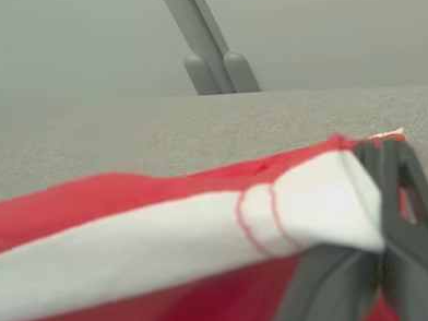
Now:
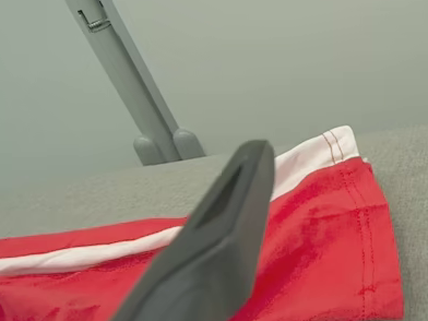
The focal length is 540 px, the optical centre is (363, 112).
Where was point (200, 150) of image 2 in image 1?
[251, 76]
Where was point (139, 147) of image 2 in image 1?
[189, 65]
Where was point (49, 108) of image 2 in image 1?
[102, 19]
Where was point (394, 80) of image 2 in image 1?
out of view
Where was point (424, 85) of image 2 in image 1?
out of view
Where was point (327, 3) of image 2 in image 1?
out of view
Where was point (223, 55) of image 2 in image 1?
out of view
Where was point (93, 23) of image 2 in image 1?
out of view
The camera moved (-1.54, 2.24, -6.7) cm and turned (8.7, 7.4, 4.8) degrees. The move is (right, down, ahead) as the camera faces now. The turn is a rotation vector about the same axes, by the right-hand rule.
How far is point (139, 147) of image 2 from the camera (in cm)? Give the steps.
Match in image 1: (189, 65)
Lens distortion: small
Corrected for the turn = (189, 65) rotated by (-8.7, -7.4, -4.8) degrees = (108, 165)
Disparity in x = 108 − 139 = -31 px
Pixels from centre = 108 − 363 = -255 px
Depth = (focal length × move right − pixels from centre × move ahead) / disparity = (540 × (-1.54) − (-255) × (-6.7)) / (-31) = (-831.6 − 1708.5) / (-31) = -2540.1 / (-31) = 81.9 cm
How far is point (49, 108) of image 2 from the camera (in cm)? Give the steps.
Match in image 1: (102, 19)
Lens distortion: small
Corrected for the turn = (102, 19) rotated by (-8.7, -7.4, -4.8) degrees = (10, 125)
Disparity in x = 10 − 49 = -39 px
Pixels from centre = 10 − 363 = -353 px
Depth = (focal length × move right − pixels from centre × move ahead) / disparity = (540 × (-1.54) − (-353) × (-6.7)) / (-39) = (-831.6 − 2365.1) / (-39) = -3196.7 / (-39) = 82.0 cm
